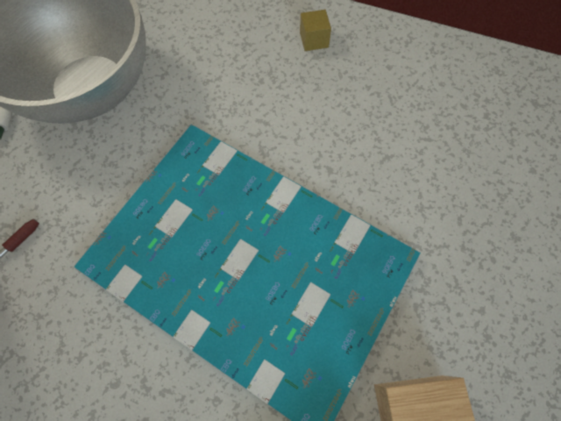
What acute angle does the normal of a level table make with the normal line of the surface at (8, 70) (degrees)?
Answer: roughly 58°
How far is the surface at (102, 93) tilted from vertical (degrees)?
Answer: roughly 6°
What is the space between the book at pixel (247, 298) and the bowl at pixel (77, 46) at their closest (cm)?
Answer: roughly 6.2 cm
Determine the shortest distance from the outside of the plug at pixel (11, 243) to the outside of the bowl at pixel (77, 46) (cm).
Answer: roughly 8.8 cm
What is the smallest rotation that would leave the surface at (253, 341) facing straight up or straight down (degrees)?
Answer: roughly 0°
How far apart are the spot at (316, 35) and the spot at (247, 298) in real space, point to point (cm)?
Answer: roughly 28.1 cm
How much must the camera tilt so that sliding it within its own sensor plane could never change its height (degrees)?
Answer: roughly 21°
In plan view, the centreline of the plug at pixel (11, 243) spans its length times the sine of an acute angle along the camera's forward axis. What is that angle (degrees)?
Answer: roughly 51°
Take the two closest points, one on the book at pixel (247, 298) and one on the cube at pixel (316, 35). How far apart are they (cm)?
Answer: roughly 14.5 cm
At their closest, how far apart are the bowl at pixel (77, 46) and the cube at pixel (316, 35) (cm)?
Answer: roughly 16.0 cm
